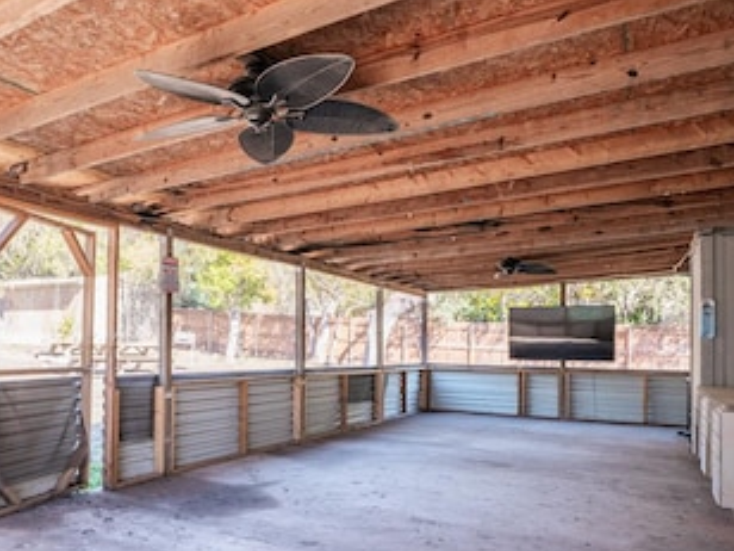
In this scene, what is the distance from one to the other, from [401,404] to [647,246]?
469 cm

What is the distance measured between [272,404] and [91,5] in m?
5.52

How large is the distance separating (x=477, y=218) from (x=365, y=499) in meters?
2.86

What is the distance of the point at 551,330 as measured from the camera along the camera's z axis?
11183mm

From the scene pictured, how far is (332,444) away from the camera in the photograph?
24.6 feet

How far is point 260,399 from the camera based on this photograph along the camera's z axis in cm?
692

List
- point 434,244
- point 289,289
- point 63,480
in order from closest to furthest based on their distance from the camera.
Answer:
point 63,480 → point 434,244 → point 289,289

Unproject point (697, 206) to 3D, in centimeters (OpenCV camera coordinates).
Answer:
(291, -58, 626)

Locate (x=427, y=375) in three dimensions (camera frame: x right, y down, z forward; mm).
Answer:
(1041, 2055, 11978)

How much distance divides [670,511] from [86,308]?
16.5 feet

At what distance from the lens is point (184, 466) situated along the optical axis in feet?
18.3

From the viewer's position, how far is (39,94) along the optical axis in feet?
9.97

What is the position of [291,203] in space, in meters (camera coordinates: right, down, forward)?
(-0.76, -0.64, 5.49)

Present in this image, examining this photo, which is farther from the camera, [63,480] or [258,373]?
[258,373]

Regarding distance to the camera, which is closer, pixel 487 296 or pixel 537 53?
pixel 537 53

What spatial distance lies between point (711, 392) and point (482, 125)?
12.6 feet

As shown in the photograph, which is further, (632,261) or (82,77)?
(632,261)

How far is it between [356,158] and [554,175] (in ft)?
5.37

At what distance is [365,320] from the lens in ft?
36.4

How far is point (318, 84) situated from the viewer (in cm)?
250

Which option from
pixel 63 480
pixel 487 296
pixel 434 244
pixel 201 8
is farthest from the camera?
pixel 487 296

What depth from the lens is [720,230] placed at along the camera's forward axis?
23.1 feet

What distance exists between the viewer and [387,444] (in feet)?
25.4
